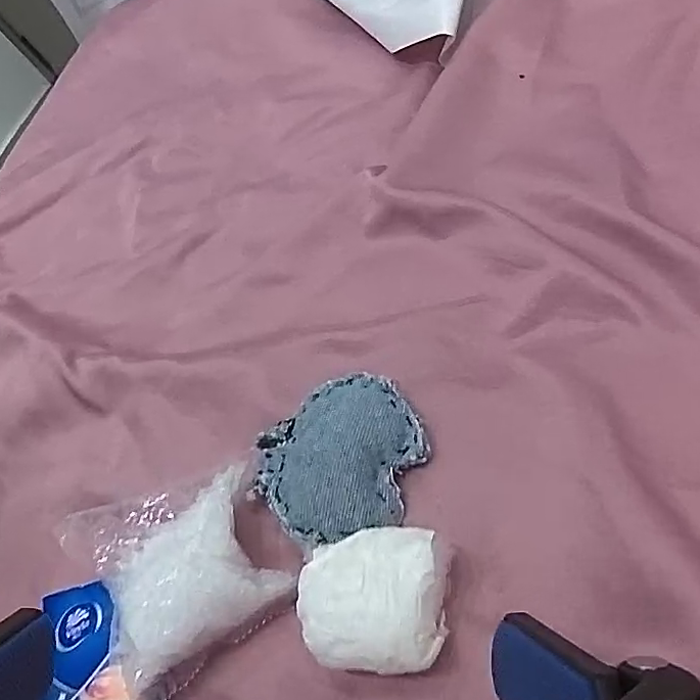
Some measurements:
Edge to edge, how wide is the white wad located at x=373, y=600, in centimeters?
4.5 centimeters
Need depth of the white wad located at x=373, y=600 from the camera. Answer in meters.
0.217 meters
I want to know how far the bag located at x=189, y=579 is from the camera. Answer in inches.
10.0 inches
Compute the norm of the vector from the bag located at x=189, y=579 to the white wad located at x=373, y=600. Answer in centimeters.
6.8 centimeters
